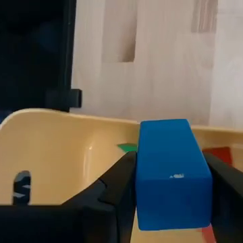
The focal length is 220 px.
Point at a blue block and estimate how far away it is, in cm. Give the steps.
Location: (172, 168)
Edges: (136, 174), (211, 174)
Size in the image = 211 - 136 = 75 px
Real size ≈ 2.8 cm
Depth = focal length * real size / size in the image = 220 * 2.8 / 75 = 8.2 cm
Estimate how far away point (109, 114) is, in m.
0.28
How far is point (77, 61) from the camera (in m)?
0.30
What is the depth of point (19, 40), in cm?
64.9
